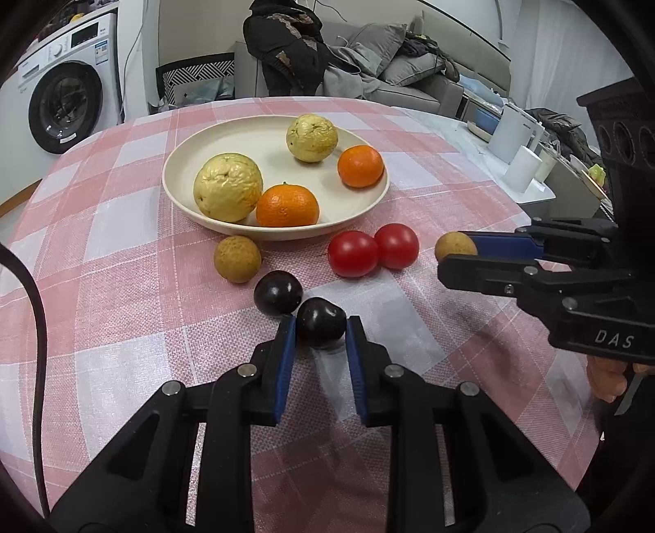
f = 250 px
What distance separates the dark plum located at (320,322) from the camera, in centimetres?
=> The dark plum located at (320,322) sits about 11.6 centimeters away.
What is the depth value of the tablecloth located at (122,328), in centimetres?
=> Roughly 11.2 centimeters.
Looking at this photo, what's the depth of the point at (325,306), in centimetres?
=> Roughly 12.0 centimeters.
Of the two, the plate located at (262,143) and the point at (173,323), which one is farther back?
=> the plate located at (262,143)
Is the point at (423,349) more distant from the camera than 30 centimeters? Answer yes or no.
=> No
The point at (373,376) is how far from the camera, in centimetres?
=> Roughly 7.9 centimeters.
